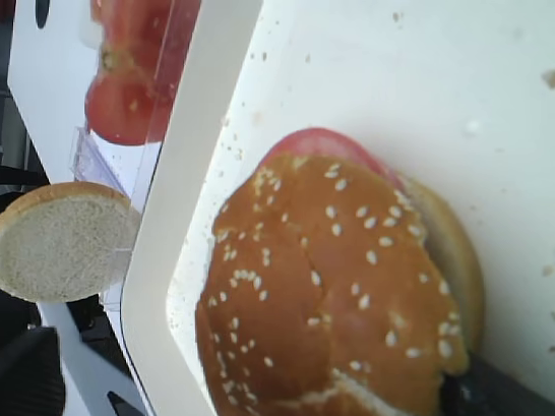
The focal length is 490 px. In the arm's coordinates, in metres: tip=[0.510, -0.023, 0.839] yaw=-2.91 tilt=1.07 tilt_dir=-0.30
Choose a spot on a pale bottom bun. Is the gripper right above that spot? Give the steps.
Pale bottom bun: pixel (449, 246)
Spot straight below the gripper: (403, 346)
Gap right in the image ~ 0.022 m
Gap up in the image ~ 0.030 m
Image right, in the arm's axes = (cos(yaw), sin(yaw)) = (cos(-2.91), sin(-2.91)) = (-0.973, -0.230)
Image up, in the arm's axes = (-sin(yaw), cos(yaw)) = (0.230, -0.973)
Move = gap right * image right + gap up * image up = 0.022 * (-0.973, -0.230) + 0.030 * (0.230, -0.973) = (-0.015, -0.034) m
Goal = tip + move = (0.510, -0.023) + (-0.015, -0.034) = (0.495, -0.057) m
Distance to move = sqrt((-0.015)**2 + (-0.034)**2) = 0.037 m
Lined up (within 0.02 m)? 0.037 >= 0.02, so no
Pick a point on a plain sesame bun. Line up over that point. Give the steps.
Plain sesame bun: pixel (61, 243)
Spot straight below the gripper: (403, 346)
Gap right in the image ~ -0.185 m
Gap up in the image ~ 0.038 m
Image right, in the arm's axes = (cos(yaw), sin(yaw)) = (cos(-2.91), sin(-2.91)) = (-0.973, -0.230)
Image up, in the arm's axes = (-sin(yaw), cos(yaw)) = (0.230, -0.973)
Move = gap right * image right + gap up * image up = -0.185 * (-0.973, -0.230) + 0.038 * (0.230, -0.973) = (0.189, 0.006) m
Goal = tip + move = (0.510, -0.023) + (0.189, 0.006) = (0.699, -0.017) m
Distance to move = sqrt(0.189**2 + 0.006**2) = 0.189 m
Lined up already (within 0.02 m)? 0.189 >= 0.02, so no
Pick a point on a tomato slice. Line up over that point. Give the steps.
Tomato slice: pixel (316, 141)
Spot straight below the gripper: (403, 346)
Gap right in the image ~ -0.008 m
Gap up in the image ~ 0.062 m
Image right, in the arm's axes = (cos(yaw), sin(yaw)) = (cos(-2.91), sin(-2.91)) = (-0.973, -0.230)
Image up, in the arm's axes = (-sin(yaw), cos(yaw)) = (0.230, -0.973)
Move = gap right * image right + gap up * image up = -0.008 * (-0.973, -0.230) + 0.062 * (0.230, -0.973) = (0.022, -0.058) m
Goal = tip + move = (0.510, -0.023) + (0.022, -0.058) = (0.532, -0.081) m
Distance to move = sqrt(0.022**2 + (-0.058)**2) = 0.062 m
Lined up already (within 0.02 m)? 0.062 >= 0.02, so no
